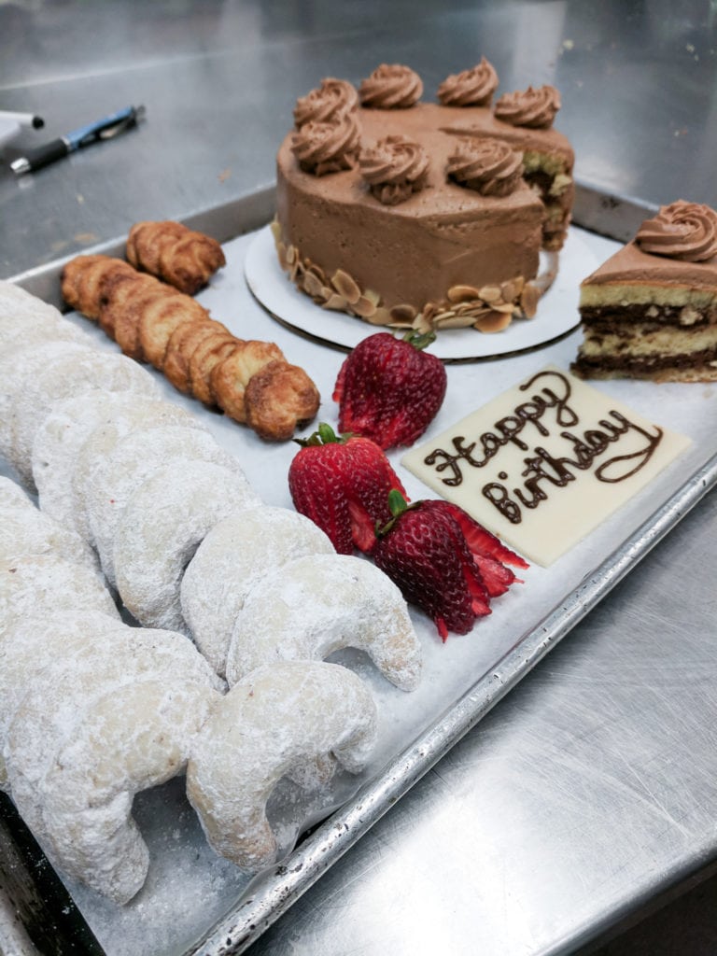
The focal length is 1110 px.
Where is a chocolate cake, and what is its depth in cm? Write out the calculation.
Position in the image: (424, 199)
Edge pixels: (277, 202), (572, 190)
Size in the image = √((572 - 277)² + (202 - 190)²) = 295 px
True size ≈ 17.3 cm
Distance = focal length × true size / size in the image = 1110 × 17.3 / 295 = 65.1 cm
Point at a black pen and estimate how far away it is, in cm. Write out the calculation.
Position in the image: (78, 140)
Edge pixels: (12, 169), (144, 110)
Size in the image = √((144 - 12)² + (169 - 110)²) = 145 px
True size ≈ 11.5 cm
Distance = focal length × true size / size in the image = 1110 × 11.5 / 145 = 88.0 cm
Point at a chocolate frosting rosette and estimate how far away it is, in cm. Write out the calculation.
Position in the image: (485, 166)
Edge pixels: (448, 157), (521, 175)
Size in the image = √((521 - 448)² + (175 - 157)²) = 75 px
True size ≈ 4.2 cm
Distance = focal length × true size / size in the image = 1110 × 4.2 / 75 = 62.2 cm
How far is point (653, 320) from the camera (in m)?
0.62
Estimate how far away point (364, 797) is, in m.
0.42
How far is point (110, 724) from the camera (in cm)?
38.8
